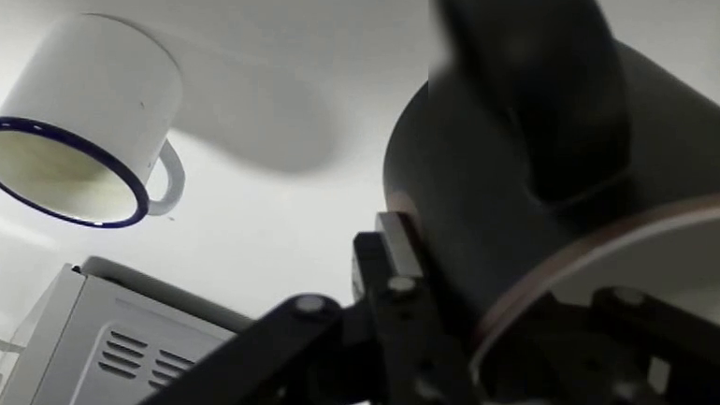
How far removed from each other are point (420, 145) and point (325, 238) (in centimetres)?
31.0

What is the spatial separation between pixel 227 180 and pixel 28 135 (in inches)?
6.43

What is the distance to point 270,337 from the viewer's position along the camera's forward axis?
0.365ft

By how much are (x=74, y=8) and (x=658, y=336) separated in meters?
0.31

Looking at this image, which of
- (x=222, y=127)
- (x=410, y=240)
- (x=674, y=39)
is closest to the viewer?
(x=410, y=240)

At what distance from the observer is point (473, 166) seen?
14.3 cm

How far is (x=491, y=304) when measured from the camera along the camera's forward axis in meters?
0.12

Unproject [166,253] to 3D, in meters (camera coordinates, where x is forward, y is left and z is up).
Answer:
(0.533, 0.155, -0.040)

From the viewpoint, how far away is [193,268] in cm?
54.7

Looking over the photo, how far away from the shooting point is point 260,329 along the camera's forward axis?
0.11 m

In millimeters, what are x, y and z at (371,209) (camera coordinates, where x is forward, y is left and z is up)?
(422, -7, -4)

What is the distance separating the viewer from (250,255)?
0.51 metres

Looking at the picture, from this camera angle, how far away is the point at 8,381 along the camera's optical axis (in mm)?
512

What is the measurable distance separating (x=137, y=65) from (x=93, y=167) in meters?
0.05

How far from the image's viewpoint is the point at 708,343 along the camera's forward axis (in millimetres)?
115

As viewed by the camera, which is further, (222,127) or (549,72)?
(222,127)

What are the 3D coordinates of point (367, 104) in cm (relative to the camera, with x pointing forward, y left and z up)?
(34.7, -0.3, 5.1)

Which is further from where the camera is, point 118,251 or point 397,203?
point 118,251

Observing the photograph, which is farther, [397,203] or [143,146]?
[143,146]

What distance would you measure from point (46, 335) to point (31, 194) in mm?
253

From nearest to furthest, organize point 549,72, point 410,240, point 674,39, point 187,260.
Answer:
point 549,72
point 410,240
point 674,39
point 187,260

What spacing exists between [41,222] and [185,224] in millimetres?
141

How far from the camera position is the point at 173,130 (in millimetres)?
397
